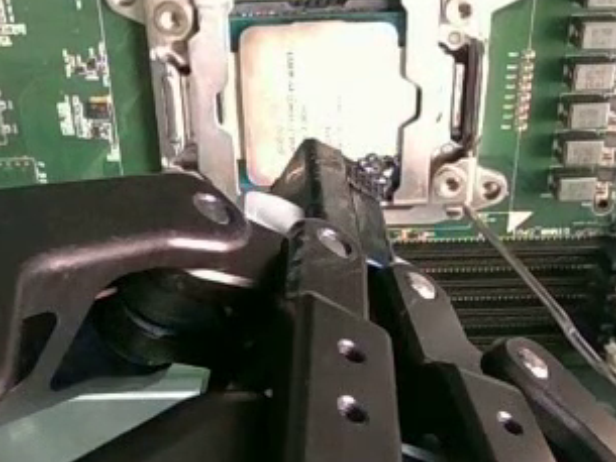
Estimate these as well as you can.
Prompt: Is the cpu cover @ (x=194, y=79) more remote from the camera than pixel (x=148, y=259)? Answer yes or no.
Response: yes

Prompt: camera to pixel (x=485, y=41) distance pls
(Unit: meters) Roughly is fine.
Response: Somewhere near 0.20 meters.

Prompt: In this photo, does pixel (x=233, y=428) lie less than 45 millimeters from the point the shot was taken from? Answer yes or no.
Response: no

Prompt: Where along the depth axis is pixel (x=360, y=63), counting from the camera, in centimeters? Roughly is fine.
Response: 20 centimeters.

